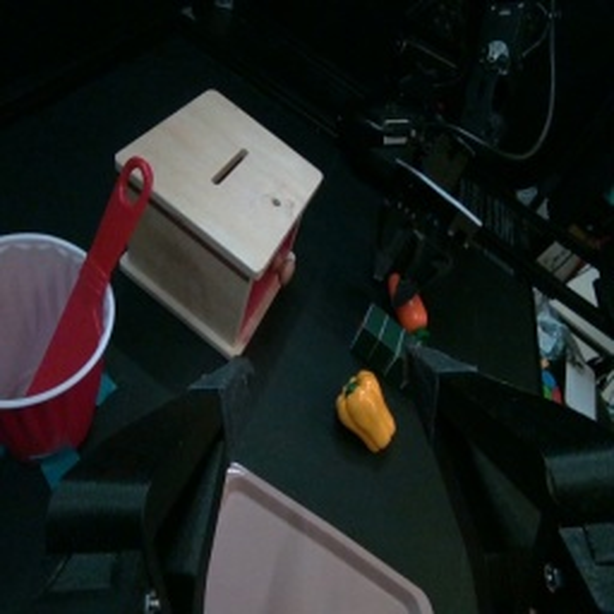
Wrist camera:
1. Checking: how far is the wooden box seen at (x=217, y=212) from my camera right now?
Roughly 33 cm.
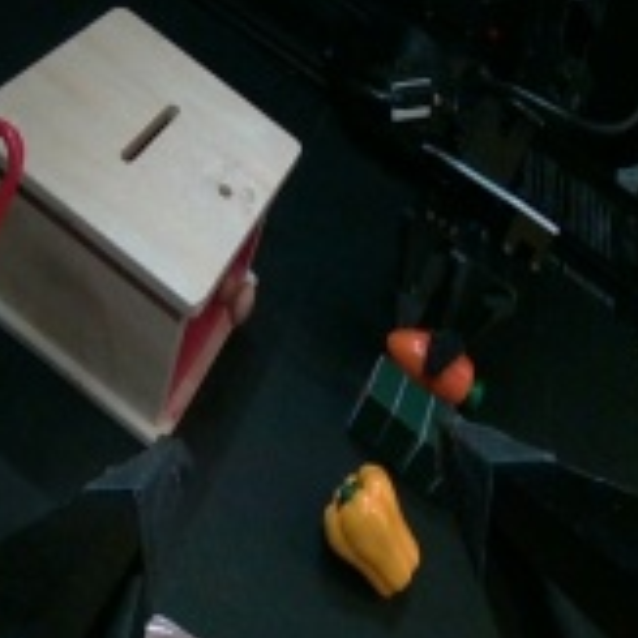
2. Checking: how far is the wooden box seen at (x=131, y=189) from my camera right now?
Roughly 33 cm.
